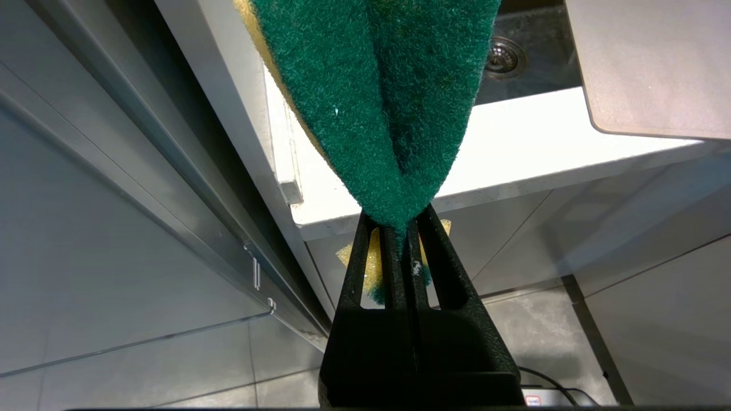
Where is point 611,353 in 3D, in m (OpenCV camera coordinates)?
(0.664, 0.383, 1.003)

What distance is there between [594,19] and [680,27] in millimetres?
118

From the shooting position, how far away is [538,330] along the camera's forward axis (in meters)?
1.128

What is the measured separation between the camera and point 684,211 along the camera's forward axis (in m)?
0.664

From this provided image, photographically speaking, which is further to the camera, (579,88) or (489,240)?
(489,240)

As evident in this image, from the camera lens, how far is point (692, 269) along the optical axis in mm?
707

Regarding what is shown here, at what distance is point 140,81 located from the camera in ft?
0.592

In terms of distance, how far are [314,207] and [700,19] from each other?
0.552m

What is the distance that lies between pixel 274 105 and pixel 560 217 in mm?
456

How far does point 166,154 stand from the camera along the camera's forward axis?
220mm

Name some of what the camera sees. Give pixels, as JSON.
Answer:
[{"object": "green sponge", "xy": [371, 103]}]

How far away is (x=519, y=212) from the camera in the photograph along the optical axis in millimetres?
508

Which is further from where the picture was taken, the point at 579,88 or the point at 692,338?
the point at 692,338

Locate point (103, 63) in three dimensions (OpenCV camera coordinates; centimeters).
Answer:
(-11.4, -6.5, 15.8)

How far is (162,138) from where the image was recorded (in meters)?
0.208

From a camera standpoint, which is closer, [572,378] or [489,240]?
[489,240]

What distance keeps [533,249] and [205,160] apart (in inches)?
25.41

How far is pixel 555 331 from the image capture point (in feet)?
3.696
